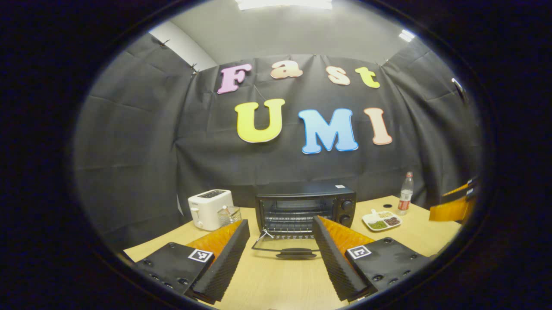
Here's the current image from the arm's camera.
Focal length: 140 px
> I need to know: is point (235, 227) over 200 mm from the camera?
No
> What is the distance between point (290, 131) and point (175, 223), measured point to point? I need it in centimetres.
110.7 cm
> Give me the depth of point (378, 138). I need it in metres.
0.771 m
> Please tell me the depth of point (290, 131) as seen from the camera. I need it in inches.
33.8 in
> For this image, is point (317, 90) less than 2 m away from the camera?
Yes
